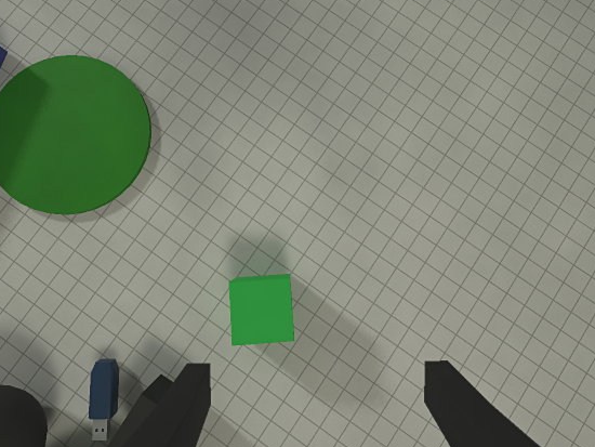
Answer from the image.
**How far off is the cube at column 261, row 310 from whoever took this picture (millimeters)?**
217 mm

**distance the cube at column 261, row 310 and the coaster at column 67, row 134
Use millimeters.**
163 mm

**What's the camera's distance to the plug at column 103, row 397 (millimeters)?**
234 mm

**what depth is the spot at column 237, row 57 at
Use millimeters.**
258 mm

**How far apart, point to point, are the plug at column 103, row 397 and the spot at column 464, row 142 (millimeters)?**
266 mm

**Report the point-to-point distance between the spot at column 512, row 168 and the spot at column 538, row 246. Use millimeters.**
52 mm

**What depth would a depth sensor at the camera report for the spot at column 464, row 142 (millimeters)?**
259 mm

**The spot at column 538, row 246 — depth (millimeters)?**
257 mm

